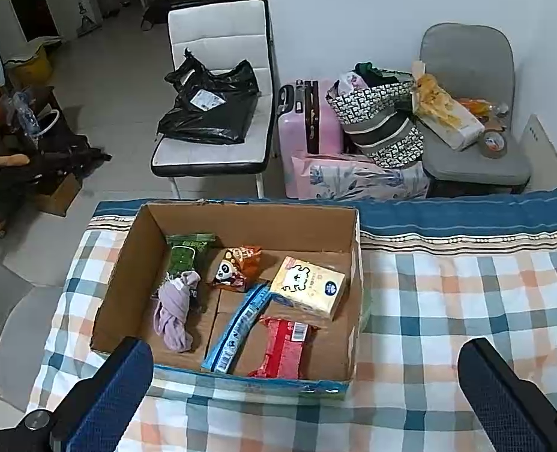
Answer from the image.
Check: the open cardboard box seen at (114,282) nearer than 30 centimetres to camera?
No

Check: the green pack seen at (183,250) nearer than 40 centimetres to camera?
No

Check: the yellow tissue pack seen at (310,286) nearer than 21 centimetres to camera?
No

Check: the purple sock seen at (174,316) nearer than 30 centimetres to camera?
No

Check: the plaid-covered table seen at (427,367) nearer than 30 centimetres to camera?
No

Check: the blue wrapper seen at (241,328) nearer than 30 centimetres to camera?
No

